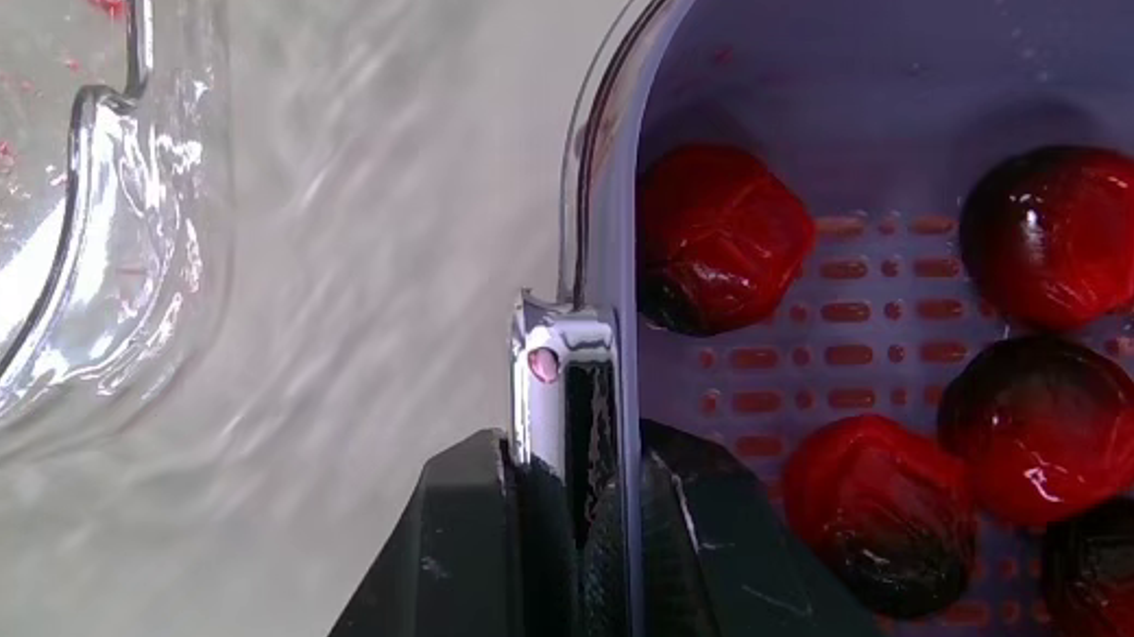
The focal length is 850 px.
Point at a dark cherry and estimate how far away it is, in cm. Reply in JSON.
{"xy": [1052, 430], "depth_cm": 13.1}
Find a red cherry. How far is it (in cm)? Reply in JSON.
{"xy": [722, 230], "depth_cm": 12.9}
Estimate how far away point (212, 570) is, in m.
0.17
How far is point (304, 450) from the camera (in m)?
0.17
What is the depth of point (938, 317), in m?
0.15
